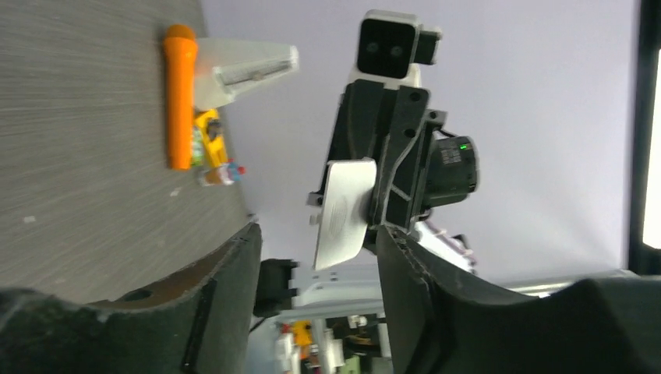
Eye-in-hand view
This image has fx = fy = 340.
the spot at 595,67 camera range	756 millimetres
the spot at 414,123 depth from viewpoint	217 millimetres
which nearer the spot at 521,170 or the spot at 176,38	the spot at 176,38
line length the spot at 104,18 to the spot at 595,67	947 millimetres
